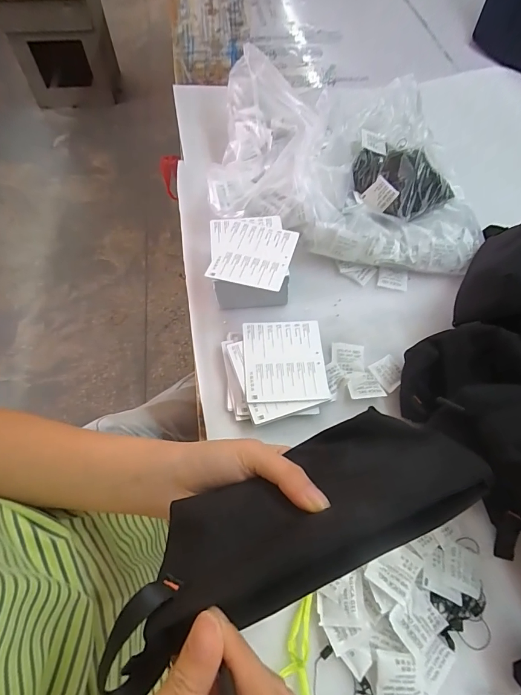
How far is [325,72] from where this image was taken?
0.824 m

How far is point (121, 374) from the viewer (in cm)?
130.5

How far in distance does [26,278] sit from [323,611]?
1662 mm

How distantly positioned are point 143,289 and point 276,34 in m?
0.952

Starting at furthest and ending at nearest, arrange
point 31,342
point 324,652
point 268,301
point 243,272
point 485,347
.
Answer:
point 31,342 → point 268,301 → point 243,272 → point 485,347 → point 324,652

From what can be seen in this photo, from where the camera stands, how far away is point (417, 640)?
0.316 metres

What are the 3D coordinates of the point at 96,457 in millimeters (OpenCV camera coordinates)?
(-121, 81, 280)

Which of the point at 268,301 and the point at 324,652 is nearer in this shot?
the point at 324,652

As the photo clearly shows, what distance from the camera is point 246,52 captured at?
0.624 meters

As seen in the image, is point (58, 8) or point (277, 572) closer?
point (277, 572)

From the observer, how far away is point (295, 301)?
49.7cm

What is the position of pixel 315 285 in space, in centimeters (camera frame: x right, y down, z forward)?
(7.4, -8.4, 51.3)

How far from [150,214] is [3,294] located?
2.350 feet

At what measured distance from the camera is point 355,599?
0.330m

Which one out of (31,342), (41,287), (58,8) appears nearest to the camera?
(31,342)

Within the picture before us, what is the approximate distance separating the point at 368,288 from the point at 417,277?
7.0 cm

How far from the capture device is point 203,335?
1.570ft

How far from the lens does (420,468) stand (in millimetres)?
216

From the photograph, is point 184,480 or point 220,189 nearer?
point 184,480

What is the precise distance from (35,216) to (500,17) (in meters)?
1.818

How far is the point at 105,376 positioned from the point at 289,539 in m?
1.217

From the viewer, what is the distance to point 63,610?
0.789ft

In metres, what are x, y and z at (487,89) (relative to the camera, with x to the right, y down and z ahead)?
(0.448, -0.510, 0.749)
